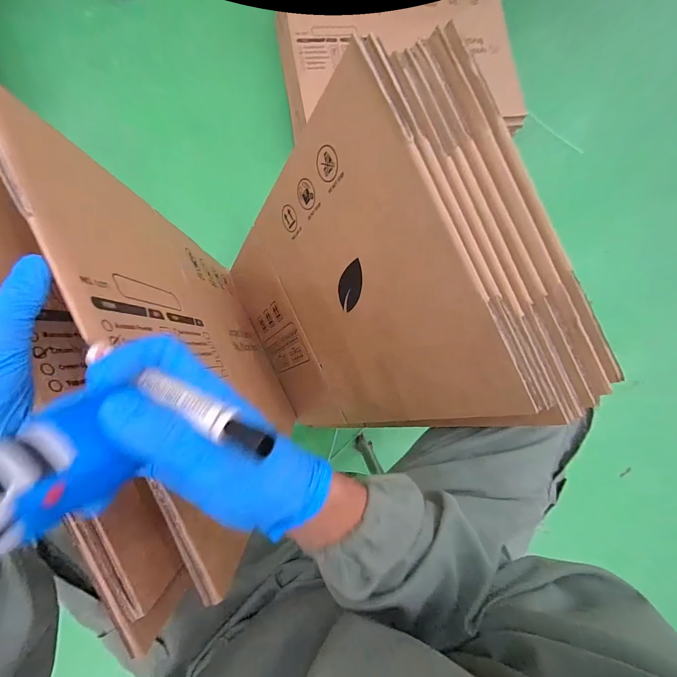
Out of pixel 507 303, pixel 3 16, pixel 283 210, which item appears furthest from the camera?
pixel 3 16

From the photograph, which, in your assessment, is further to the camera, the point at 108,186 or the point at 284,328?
the point at 284,328

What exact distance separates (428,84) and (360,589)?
1.511 feet

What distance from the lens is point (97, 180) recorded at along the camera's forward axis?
13.36 inches

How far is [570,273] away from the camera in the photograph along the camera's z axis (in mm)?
331

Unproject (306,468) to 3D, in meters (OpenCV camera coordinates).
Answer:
(-0.020, 0.081, 0.199)

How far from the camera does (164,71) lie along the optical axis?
84.8cm

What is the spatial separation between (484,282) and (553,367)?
114 mm

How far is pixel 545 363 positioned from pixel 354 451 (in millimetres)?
591

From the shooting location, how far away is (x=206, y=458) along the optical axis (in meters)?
0.16

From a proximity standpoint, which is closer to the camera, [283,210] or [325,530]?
[325,530]

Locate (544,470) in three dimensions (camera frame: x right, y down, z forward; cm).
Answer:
(25.2, 16.2, 39.4)

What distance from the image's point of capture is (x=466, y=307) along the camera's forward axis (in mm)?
340

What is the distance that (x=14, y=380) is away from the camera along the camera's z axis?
0.21 metres

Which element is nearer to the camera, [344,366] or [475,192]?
[475,192]

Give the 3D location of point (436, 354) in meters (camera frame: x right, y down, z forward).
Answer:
(0.118, 0.019, 0.388)

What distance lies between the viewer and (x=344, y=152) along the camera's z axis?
1.282 feet

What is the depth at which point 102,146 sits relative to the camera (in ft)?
2.40

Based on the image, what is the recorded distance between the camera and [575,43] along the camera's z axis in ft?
2.62

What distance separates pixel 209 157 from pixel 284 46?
13.60 inches

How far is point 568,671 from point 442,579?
3.16 inches

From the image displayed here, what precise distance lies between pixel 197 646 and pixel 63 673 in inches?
4.57

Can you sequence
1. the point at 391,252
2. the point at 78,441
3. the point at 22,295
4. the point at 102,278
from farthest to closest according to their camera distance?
the point at 391,252 → the point at 102,278 → the point at 22,295 → the point at 78,441
